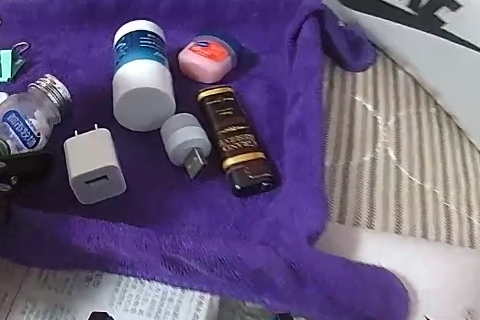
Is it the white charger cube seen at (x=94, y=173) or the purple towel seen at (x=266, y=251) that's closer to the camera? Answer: The purple towel.
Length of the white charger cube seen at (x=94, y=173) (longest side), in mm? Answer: 38 mm.
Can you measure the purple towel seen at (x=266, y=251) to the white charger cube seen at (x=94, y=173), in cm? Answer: 9.7 cm.
